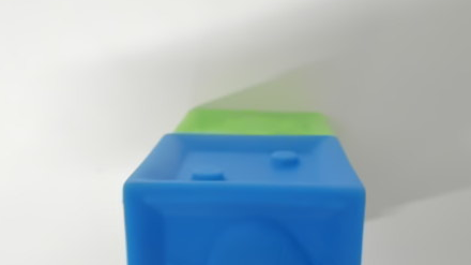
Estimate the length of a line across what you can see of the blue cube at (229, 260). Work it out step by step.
True size ~ 5.2 cm
Opposite edges: (128, 258), (358, 263)
Size in pixels = sqrt((358 - 128)**2 + (263 - 258)**2) = 230 px
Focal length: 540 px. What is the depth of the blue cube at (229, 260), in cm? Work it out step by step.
Depth = focal length * true size / size in pixels = 540 * 5.2 / 230 = 12.2 cm
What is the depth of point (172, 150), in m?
0.152
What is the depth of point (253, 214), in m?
0.121
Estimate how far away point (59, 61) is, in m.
0.210
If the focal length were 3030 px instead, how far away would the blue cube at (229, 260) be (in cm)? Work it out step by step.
Depth = focal length * true size / size in pixels = 3030 * 5.2 / 230 = 68.5 cm
